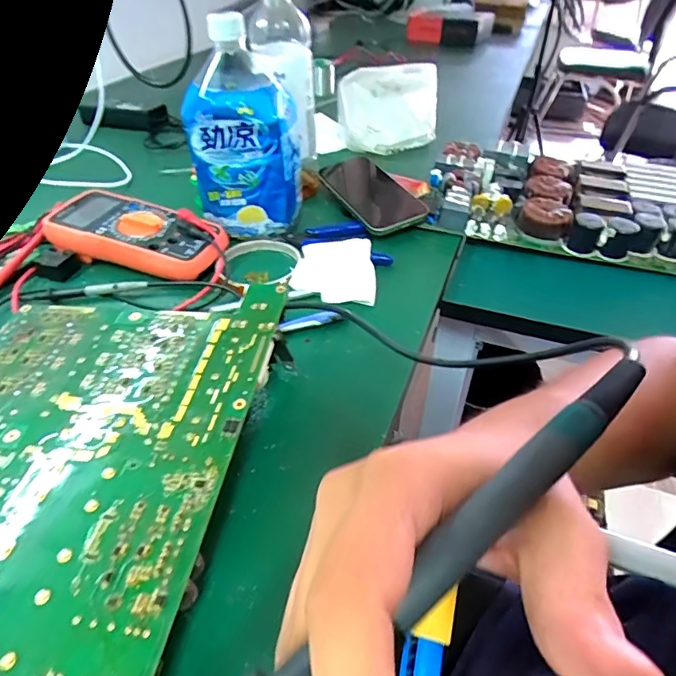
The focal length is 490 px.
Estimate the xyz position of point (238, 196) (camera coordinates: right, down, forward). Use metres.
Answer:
(-0.100, -0.143, 0.490)

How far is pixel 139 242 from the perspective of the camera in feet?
1.509

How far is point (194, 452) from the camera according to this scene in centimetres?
25.8

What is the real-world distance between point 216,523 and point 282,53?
0.460 meters

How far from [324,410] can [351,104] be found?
0.498 m

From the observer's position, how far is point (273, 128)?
0.444m

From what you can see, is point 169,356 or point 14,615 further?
point 169,356

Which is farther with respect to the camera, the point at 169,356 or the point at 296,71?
the point at 296,71

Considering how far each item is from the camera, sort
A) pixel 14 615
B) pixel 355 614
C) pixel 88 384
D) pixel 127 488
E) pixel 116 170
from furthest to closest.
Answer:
1. pixel 116 170
2. pixel 88 384
3. pixel 127 488
4. pixel 14 615
5. pixel 355 614

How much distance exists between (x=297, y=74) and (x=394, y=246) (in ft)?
0.705

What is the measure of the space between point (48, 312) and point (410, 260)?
0.325 m

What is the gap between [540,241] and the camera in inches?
20.18

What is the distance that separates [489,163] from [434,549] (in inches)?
22.18

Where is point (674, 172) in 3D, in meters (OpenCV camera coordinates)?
(0.402, -0.198, 0.580)

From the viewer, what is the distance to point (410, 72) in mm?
649

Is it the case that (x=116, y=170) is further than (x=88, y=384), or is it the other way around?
(x=116, y=170)

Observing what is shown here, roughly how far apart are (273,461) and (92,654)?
14.2 centimetres

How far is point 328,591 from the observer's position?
114 mm

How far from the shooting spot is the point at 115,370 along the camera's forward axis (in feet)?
0.997

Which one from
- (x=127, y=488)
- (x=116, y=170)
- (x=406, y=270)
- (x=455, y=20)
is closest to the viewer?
(x=127, y=488)

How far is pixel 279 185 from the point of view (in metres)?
0.482

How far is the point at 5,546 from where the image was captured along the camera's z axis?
0.231 m

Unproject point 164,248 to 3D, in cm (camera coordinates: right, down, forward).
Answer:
(-16.4, -8.5, 46.1)
